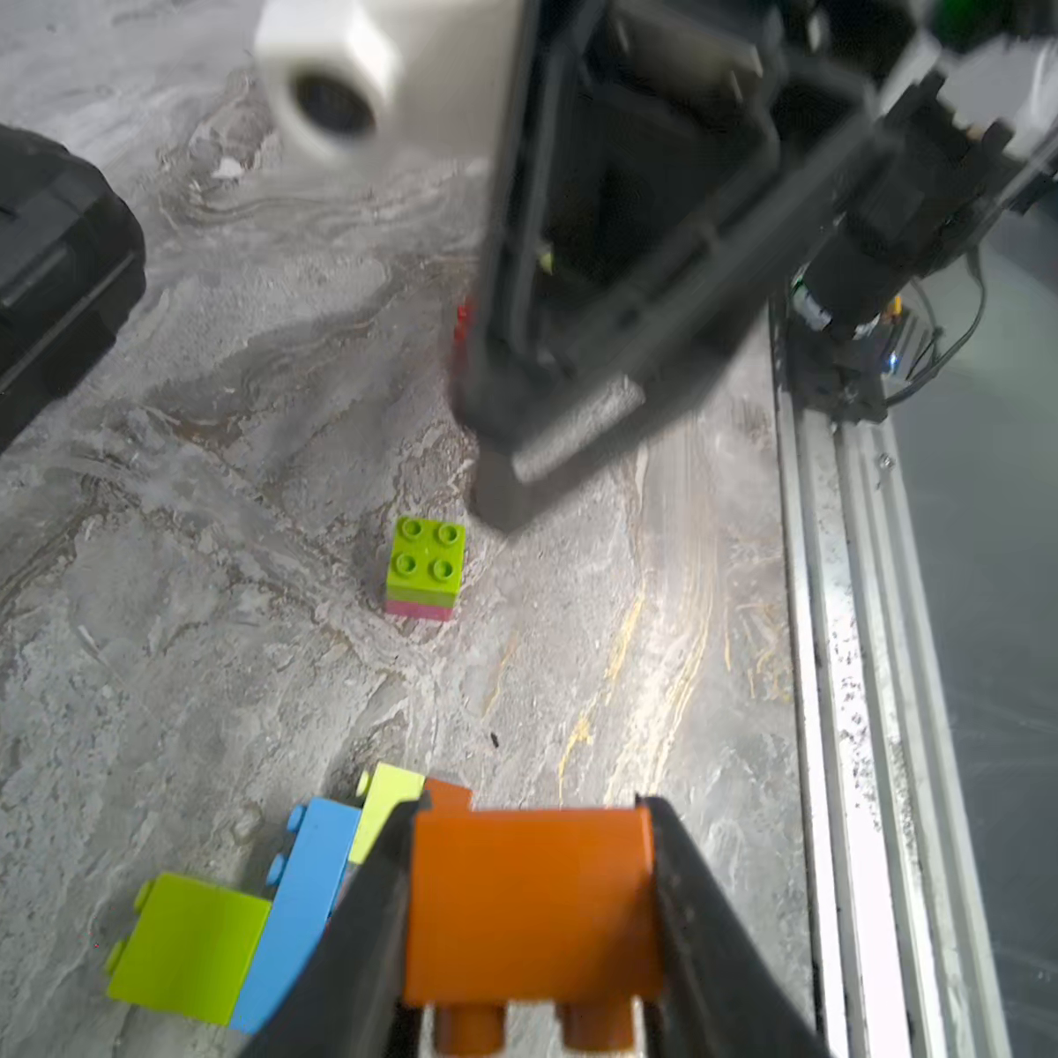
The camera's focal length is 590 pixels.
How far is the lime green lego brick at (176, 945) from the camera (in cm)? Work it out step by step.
Actual span ≈ 3.8 cm
Endpoints: (132, 932), (248, 966)
Apparent span = √((248 - 132)² + (966 - 932)²) = 121 px
Distance from the camera = focal length · actual span / apparent span = 590 · 3.8 / 121 = 18.5 cm
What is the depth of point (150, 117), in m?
0.395
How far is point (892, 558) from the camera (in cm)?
37.1
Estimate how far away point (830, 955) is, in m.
0.261
